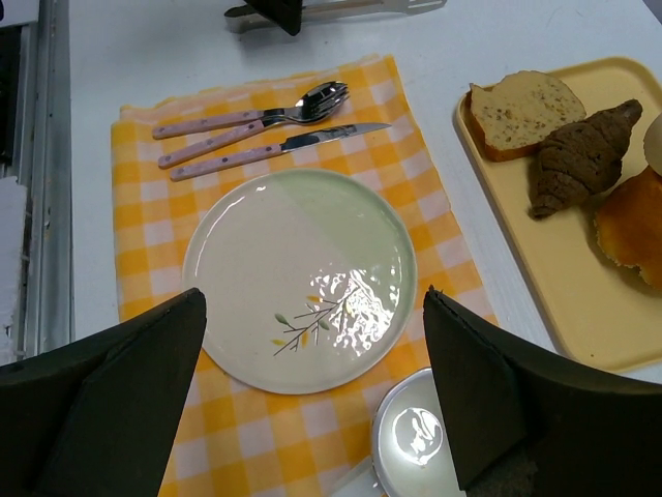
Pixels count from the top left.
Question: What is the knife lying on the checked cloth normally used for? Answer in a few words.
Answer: cutting food

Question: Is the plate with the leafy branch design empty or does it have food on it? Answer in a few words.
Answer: it is empty

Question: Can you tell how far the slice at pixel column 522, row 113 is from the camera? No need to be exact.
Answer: 40 centimeters from the camera.

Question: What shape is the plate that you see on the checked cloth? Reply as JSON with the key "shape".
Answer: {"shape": "round"}

